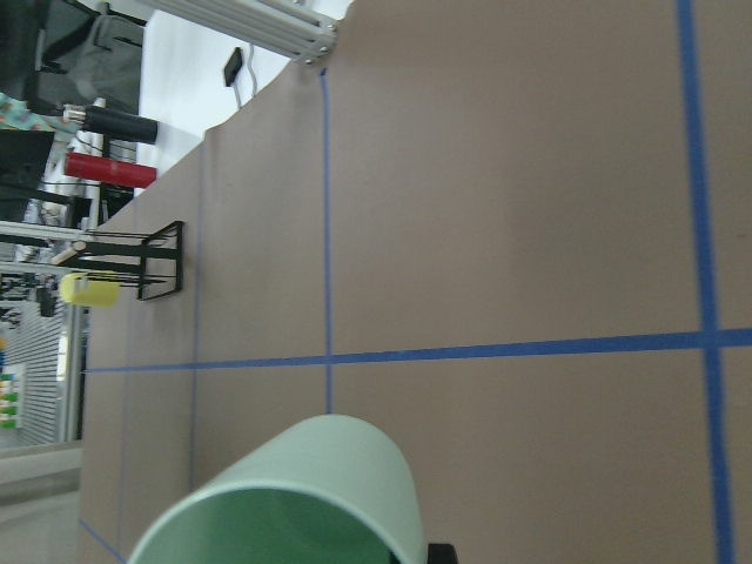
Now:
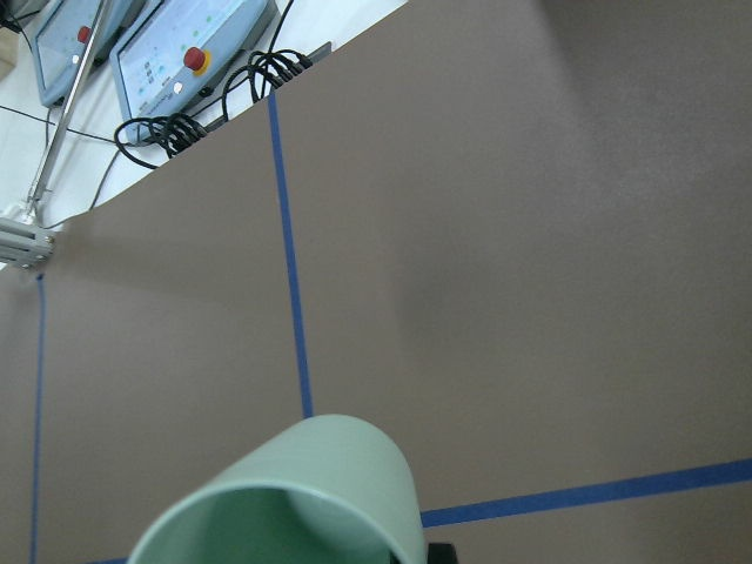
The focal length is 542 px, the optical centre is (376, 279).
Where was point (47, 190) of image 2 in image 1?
out of view
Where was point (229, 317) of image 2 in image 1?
[573, 85]
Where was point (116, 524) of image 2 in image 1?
[419, 318]
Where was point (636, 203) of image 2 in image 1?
out of view
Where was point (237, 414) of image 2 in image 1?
[583, 201]
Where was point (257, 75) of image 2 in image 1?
out of view
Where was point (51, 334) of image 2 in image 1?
[336, 131]
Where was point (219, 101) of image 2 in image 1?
out of view
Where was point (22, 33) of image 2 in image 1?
out of view
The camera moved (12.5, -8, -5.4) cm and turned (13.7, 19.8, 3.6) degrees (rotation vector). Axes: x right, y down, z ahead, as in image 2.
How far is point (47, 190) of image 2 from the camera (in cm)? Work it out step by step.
Match in image 1: out of view, so can't triangulate
Depth ≈ 92.1 cm
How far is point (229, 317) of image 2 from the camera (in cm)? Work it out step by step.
Match in image 1: (573, 85)
Lens distortion: small
Corrected for the turn = (573, 85) rotated by (-13.7, -19.8, -3.6) degrees = (365, 225)
Parallax in x = 365 − 229 = 136 px
Pixels from centre = 365 − 376 = -11 px
Depth = (focal length × move right − pixels from centre × move ahead) ÷ parallax = (542 × 12.5 − (-11) × (-5.4)) ÷ 136 = (6775 − 59.4) ÷ 136 = 6715.6 ÷ 136 = 49.4 cm
